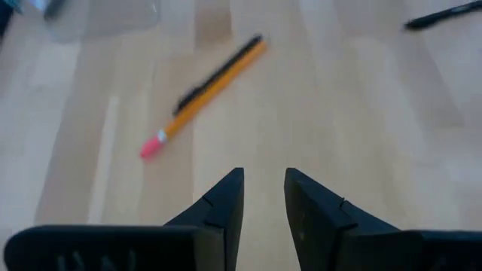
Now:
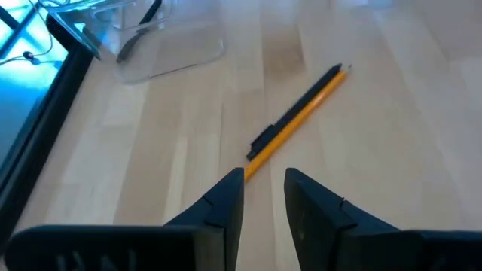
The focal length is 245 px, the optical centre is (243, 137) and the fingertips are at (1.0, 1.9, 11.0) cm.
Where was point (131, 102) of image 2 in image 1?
[60, 62]
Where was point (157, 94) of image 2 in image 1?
[88, 55]
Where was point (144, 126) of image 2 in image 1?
[75, 86]
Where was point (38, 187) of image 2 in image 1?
out of view
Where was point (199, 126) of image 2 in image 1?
[130, 87]
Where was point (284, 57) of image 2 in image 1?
[215, 23]
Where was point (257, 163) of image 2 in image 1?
[182, 122]
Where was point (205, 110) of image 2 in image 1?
[137, 73]
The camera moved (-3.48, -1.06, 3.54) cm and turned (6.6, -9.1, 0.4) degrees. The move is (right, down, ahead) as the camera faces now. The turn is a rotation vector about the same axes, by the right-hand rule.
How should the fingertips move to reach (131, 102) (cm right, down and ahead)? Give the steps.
Match in image 1: (60, 62)
Lens distortion: small, but the point shifts too little to triangulate reliably
Depth by eye ≈ 28.9 cm
Right of the camera = (x - centre x) × depth / focal length = (131 - 243) × 28.9 / 245 = -13.2 cm
Down from the camera = (y - centre y) × depth / focal length = (102 - 137) × 28.9 / 245 = -4.1 cm
Offset = (right, down, depth) - fingertips = (-13.2, -4.1, 28.9) - (1.0, 1.9, 11.0) = (-14.2, -6.0, 17.9) cm
Between the fingers? no
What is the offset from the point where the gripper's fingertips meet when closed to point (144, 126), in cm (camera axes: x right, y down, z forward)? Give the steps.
Match in image 1: (75, 86)
Lens distortion: small, but the point shifts too little to triangulate reliably
Depth by eye ≈ 26.7 cm
Right of the camera ≈ -10.9 cm
Down from the camera ≈ -1.3 cm
Offset = (right, down, depth) - fingertips = (-10.9, -1.3, 26.7) - (1.0, 1.9, 11.0) = (-11.9, -3.2, 15.7) cm
Between the fingers? no
